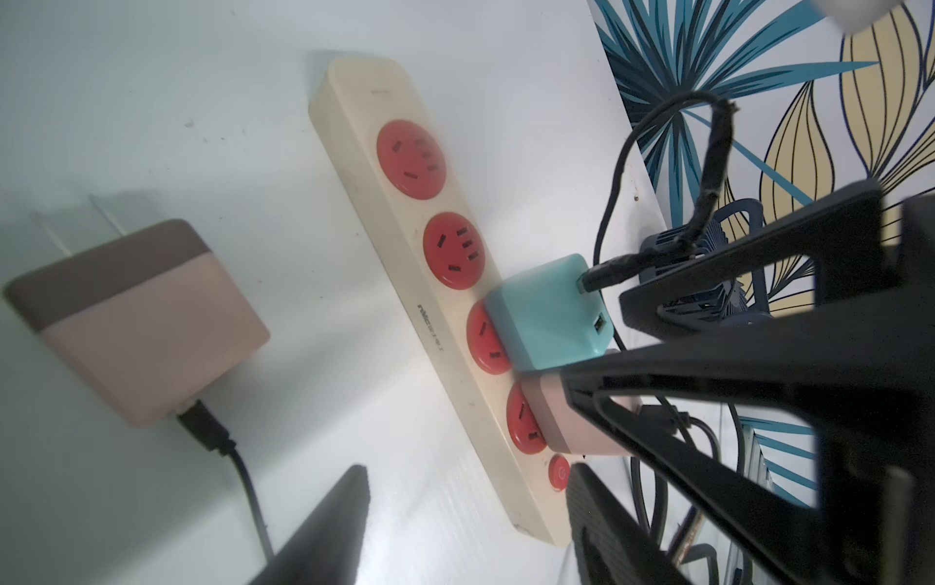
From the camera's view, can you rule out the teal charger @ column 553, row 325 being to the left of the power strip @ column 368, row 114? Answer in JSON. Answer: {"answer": "yes"}
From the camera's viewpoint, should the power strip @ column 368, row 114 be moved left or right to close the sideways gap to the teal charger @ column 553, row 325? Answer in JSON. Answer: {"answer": "right"}
